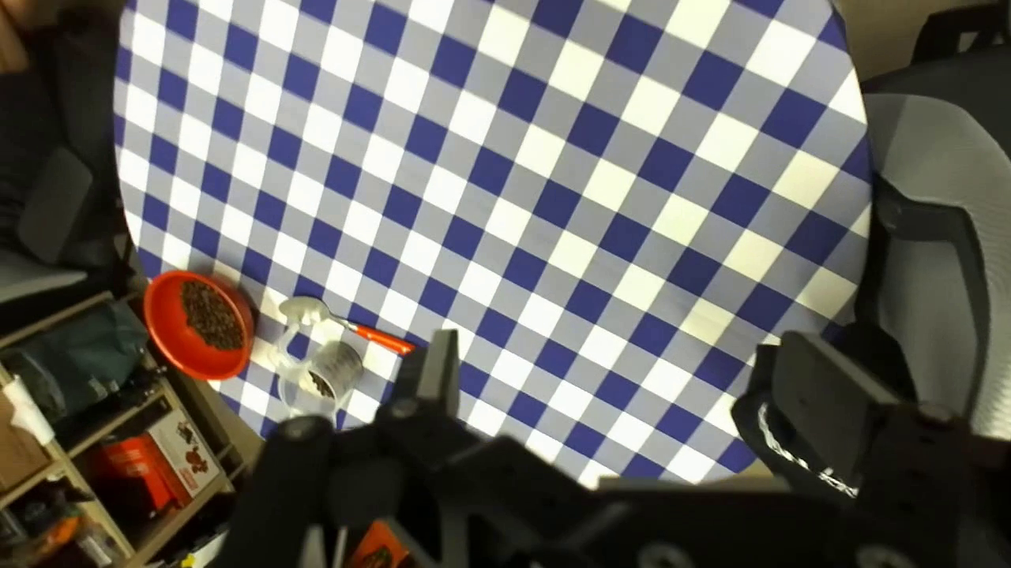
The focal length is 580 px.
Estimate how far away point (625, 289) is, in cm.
66.3
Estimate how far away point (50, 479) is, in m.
1.676
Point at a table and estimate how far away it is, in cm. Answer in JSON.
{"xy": [569, 229], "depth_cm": 65.7}
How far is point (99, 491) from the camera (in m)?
1.840
